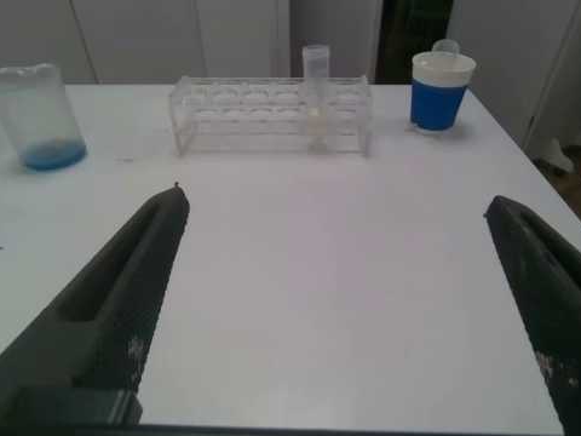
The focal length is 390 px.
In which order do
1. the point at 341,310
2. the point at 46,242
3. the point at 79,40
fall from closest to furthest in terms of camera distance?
the point at 341,310 < the point at 46,242 < the point at 79,40

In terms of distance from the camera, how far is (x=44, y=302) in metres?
0.322

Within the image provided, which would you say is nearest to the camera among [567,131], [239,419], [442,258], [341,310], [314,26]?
[239,419]

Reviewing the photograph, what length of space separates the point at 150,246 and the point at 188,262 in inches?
10.32

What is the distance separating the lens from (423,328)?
0.290 m

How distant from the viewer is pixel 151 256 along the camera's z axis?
98mm

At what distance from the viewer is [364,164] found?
470 millimetres

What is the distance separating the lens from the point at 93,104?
0.634m

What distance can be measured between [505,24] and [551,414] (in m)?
1.520

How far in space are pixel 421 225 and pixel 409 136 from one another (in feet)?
0.620

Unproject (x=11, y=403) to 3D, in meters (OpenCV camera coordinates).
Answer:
(-0.043, 0.029, 0.062)

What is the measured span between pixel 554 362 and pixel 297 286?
0.249 meters

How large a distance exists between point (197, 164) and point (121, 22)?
1.108m

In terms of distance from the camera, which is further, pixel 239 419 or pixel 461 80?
pixel 461 80

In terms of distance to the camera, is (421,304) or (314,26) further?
(314,26)

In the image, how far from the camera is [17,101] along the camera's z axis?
0.421 m

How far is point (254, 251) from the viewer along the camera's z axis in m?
0.359

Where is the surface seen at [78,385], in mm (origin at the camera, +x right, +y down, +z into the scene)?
(-36, 28, 67)

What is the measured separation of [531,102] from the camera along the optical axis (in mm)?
1481

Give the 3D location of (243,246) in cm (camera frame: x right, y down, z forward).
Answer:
(-4.2, 2.6, 36.4)

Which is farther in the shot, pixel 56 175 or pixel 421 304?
pixel 56 175

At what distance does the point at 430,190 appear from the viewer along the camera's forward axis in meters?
0.424

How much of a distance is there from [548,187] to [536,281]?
405 mm
